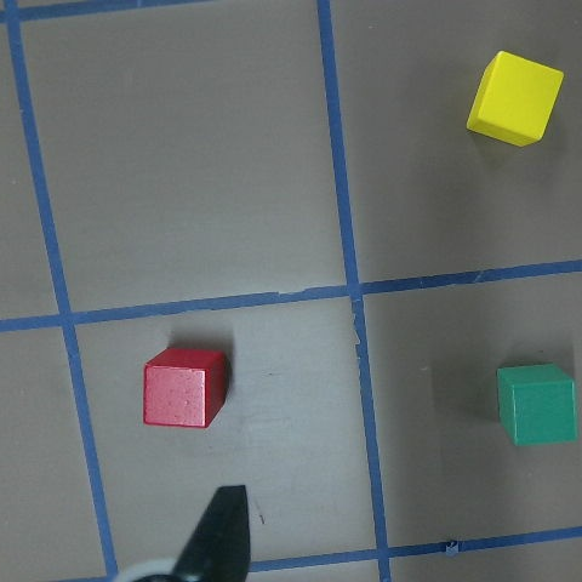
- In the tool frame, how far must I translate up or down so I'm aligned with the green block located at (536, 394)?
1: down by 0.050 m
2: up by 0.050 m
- 1
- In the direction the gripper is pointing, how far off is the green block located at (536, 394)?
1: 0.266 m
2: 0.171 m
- 1
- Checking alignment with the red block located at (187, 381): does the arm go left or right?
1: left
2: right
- 1
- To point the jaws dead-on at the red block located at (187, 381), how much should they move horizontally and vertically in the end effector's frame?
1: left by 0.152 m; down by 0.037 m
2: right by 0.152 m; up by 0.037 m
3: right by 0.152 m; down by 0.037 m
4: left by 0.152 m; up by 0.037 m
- 1
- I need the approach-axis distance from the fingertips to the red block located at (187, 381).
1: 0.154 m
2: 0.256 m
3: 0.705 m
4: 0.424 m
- 2
